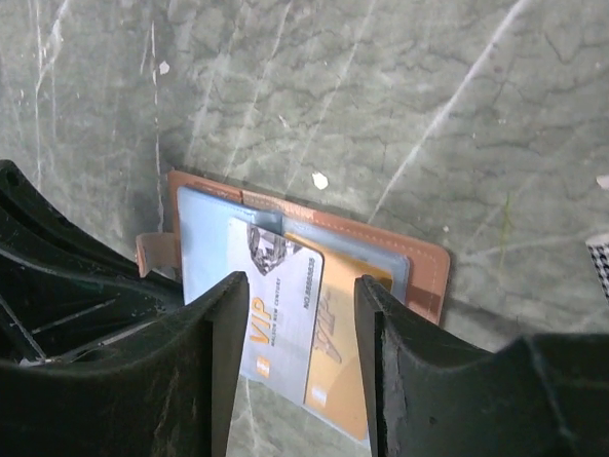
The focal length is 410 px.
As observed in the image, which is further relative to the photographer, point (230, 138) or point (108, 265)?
point (108, 265)

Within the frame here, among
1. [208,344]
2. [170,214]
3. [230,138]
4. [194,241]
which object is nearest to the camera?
[208,344]

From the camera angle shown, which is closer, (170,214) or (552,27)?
(552,27)

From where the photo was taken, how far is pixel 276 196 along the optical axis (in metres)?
0.19

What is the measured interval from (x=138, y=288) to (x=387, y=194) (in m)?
0.15

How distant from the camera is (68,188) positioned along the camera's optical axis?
333 millimetres

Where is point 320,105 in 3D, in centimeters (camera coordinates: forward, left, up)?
(15.8, -0.6, 4.8)

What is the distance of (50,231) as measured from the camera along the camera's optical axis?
21.1 cm

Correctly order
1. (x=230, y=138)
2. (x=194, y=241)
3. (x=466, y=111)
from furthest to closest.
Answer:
1. (x=194, y=241)
2. (x=230, y=138)
3. (x=466, y=111)

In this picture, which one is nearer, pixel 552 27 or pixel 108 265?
pixel 552 27

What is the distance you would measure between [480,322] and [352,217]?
0.201 ft

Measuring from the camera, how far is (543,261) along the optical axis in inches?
4.78

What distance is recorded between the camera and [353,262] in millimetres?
154

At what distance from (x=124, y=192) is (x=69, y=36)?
10.6 centimetres

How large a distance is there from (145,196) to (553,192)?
226 millimetres

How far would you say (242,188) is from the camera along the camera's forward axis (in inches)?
7.83

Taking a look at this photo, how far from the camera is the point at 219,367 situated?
0.11 m

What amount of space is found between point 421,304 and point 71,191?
0.30m

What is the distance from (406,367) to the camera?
6.6 cm

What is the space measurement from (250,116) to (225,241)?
0.06 meters

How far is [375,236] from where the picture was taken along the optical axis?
156 millimetres

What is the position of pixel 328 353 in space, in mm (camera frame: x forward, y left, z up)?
(174, -10, -54)

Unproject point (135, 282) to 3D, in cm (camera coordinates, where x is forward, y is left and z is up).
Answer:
(22.5, 9.4, -3.0)
